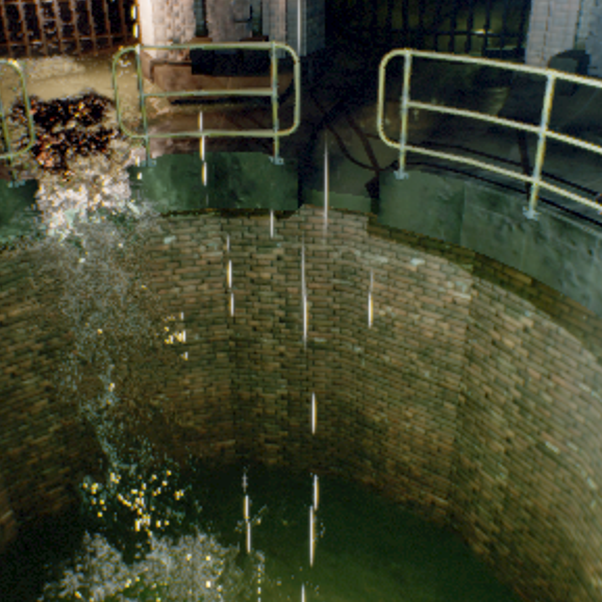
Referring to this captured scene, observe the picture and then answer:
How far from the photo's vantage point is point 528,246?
6261mm

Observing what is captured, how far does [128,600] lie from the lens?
36.6ft

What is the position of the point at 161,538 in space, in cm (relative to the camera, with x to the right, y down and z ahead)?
(-218, 358, 1080)

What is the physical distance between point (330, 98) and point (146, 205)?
352 cm

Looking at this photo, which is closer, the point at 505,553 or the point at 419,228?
the point at 419,228

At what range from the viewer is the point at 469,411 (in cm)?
818

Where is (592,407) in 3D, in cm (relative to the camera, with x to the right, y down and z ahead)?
(277, 96, 666)

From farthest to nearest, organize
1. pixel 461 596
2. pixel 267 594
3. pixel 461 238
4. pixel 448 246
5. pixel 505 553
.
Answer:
pixel 267 594 > pixel 461 596 > pixel 505 553 > pixel 448 246 > pixel 461 238

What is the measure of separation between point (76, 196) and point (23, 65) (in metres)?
5.84

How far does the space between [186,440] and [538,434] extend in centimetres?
491

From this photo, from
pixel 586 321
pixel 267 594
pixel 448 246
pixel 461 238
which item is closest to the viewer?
pixel 586 321

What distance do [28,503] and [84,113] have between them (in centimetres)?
547

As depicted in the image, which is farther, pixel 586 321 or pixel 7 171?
pixel 7 171

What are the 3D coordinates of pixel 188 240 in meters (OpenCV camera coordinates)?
(-1.42, -0.80, 8.25)

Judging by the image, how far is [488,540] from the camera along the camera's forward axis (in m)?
8.72

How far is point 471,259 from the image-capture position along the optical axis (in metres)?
7.28

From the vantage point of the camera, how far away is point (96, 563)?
10.4 meters

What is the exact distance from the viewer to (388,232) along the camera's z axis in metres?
7.68

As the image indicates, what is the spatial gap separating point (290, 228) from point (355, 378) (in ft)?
7.45

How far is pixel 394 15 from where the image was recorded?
15.4 metres

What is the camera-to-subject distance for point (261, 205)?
7688mm

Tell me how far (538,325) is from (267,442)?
15.2 feet

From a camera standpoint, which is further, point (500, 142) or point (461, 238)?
point (500, 142)
